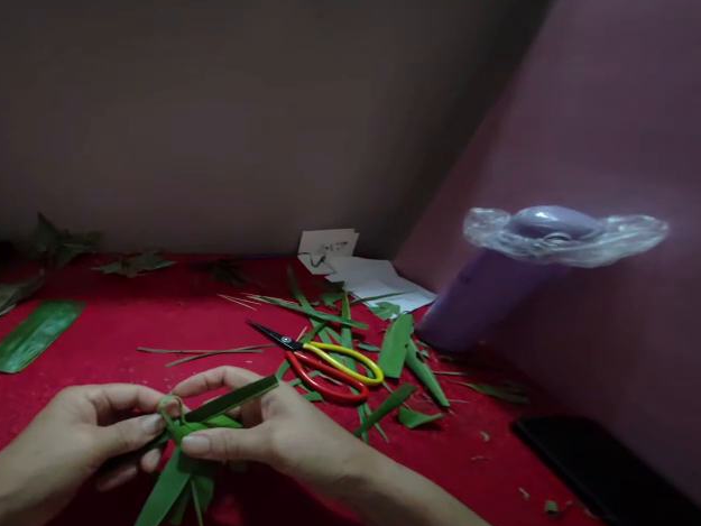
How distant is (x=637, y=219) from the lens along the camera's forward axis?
0.429 meters

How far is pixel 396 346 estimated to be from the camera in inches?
18.18

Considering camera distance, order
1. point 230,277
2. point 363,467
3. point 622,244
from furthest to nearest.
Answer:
point 230,277
point 622,244
point 363,467

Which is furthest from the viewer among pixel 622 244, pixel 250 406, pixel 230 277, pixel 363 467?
pixel 230 277

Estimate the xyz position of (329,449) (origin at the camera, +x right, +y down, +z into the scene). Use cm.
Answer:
(-1.1, 14.0, 20.8)

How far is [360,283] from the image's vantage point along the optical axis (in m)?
0.589

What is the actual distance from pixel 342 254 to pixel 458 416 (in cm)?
37.6

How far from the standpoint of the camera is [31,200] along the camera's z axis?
0.395 meters

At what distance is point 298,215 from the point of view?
2.059ft

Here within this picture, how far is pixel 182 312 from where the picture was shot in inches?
16.30

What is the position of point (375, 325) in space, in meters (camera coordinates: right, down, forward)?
(0.030, 0.110, 0.519)

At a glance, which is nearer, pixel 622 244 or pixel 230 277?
pixel 622 244

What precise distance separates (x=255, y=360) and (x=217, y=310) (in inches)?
4.32

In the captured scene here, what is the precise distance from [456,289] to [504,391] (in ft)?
0.490

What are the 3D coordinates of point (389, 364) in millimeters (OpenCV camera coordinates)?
(38, 148, 433)

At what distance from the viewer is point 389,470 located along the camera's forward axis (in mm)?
223

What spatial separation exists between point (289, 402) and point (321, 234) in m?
0.471

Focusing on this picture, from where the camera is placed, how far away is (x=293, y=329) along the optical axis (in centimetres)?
45.2

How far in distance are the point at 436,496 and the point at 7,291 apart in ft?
1.583

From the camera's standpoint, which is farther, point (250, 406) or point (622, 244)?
point (622, 244)

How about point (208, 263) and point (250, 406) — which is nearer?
point (250, 406)

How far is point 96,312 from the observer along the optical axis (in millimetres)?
358

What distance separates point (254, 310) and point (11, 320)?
1.009 feet
